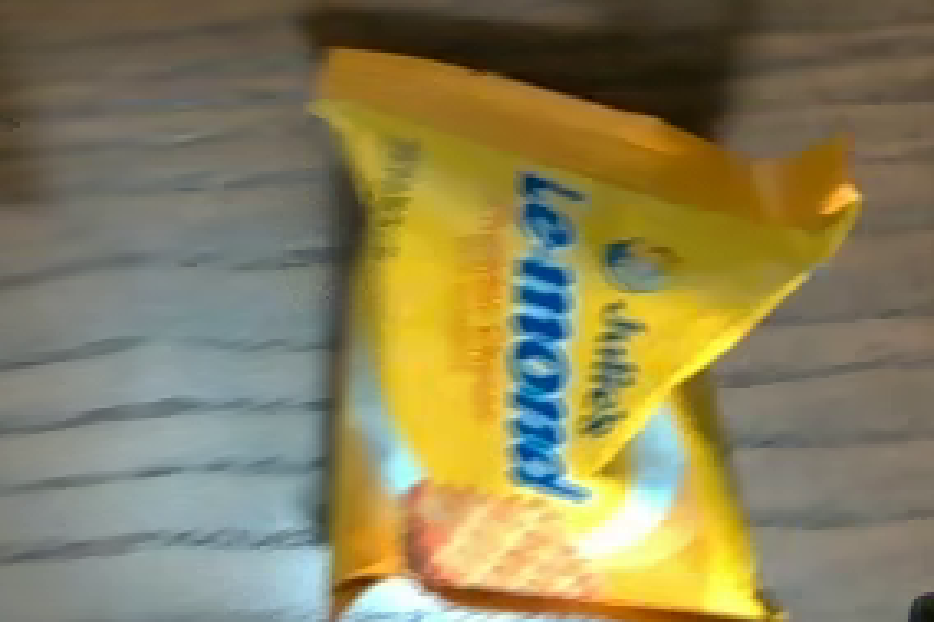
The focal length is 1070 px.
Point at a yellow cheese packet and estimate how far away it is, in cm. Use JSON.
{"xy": [583, 251], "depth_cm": 12.1}
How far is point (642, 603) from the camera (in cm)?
13.8
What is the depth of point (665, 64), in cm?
14.3
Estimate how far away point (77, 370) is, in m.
0.150
